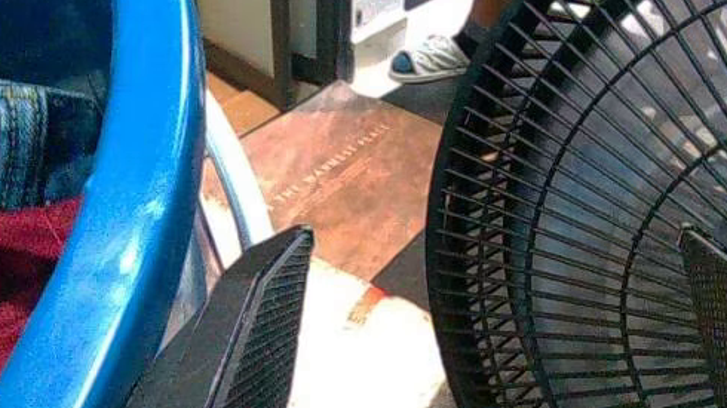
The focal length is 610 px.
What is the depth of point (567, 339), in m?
0.249
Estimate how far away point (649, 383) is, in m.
0.240
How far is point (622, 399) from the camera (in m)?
0.244
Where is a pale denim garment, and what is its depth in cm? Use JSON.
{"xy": [24, 138], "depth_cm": 20.0}
